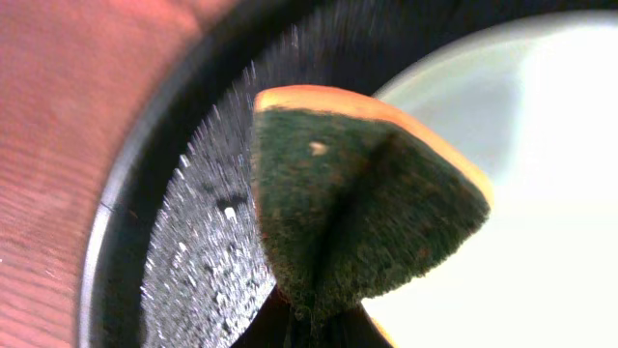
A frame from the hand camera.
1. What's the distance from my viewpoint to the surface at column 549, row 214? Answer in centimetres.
12.2
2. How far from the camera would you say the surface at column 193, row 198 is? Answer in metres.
0.131
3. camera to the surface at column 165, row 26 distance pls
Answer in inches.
5.0
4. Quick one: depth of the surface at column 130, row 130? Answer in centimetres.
13.2
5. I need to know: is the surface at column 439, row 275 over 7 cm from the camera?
Yes.
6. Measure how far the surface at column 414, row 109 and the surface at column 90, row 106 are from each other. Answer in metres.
0.135
